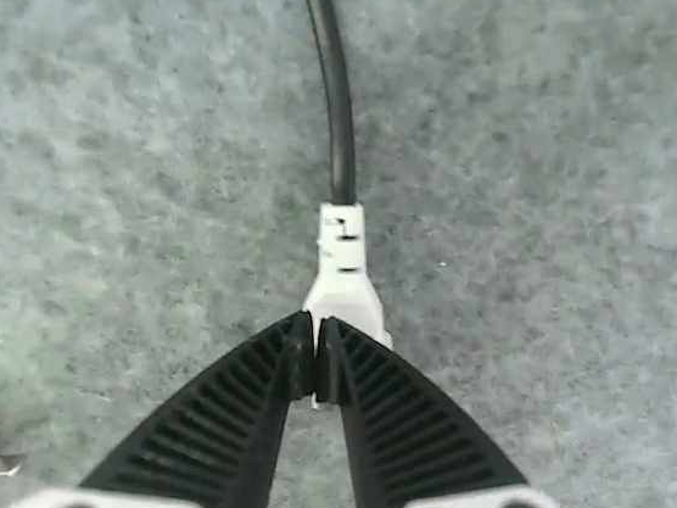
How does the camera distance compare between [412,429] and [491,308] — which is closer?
[412,429]

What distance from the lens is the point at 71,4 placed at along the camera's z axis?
0.118 meters

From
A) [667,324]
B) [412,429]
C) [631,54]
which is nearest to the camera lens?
[412,429]

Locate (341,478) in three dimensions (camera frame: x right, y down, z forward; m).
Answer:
(0.001, 0.063, 0.156)

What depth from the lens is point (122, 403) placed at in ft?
0.485

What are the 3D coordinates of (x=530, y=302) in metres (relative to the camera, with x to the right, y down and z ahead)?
(0.050, 0.013, 0.141)

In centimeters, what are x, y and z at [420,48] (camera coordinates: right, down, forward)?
(1.8, -4.6, 12.1)

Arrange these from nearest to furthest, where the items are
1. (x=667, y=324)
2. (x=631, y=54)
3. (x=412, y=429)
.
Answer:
(x=412, y=429) < (x=631, y=54) < (x=667, y=324)

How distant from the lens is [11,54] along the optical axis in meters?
0.121

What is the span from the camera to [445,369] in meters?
0.147

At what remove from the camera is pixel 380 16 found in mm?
119

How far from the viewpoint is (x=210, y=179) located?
0.130 metres

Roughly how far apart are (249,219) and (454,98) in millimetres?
56

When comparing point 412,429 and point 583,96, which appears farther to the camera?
point 583,96

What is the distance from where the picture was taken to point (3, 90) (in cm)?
12.3

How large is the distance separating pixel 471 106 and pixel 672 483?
12.6 centimetres

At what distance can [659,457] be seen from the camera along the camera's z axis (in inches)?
6.14

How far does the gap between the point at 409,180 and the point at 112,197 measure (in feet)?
0.230

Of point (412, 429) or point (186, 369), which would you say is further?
point (186, 369)

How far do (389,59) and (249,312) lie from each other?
0.070 m

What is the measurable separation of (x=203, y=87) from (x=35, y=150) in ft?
0.135

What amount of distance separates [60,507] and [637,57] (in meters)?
0.138

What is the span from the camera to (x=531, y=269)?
0.138 meters
